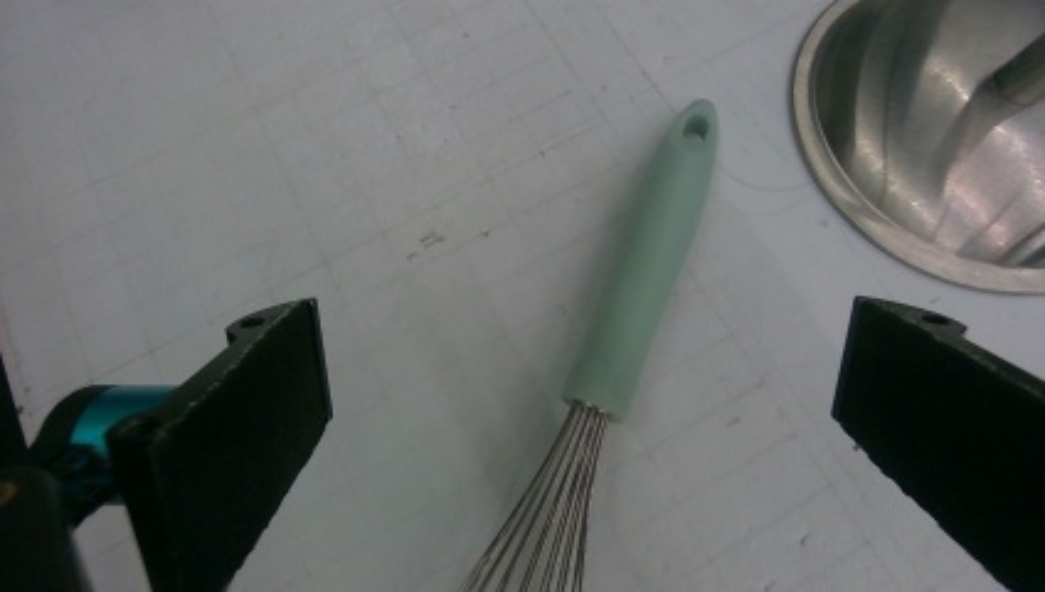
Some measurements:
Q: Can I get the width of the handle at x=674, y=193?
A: Approximately 2.0 cm
